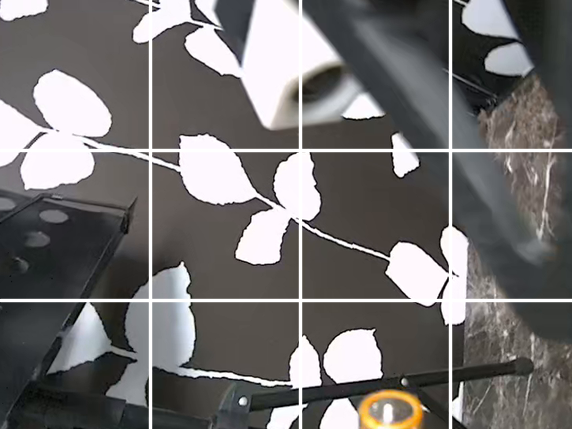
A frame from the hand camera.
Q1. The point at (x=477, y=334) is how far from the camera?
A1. 63.9 cm

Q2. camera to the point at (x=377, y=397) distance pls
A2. 8.1 cm

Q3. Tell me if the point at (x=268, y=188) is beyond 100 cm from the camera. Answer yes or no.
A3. no

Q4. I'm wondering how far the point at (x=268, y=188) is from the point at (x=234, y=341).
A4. 19.0 cm

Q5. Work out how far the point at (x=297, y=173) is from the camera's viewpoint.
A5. 71.8 cm

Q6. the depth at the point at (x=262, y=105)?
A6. 16.9 cm

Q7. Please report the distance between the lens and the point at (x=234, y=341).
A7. 60.8 cm

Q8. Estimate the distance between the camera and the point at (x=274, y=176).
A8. 70.7 cm

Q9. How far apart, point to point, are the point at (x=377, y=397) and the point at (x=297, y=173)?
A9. 64.1 cm

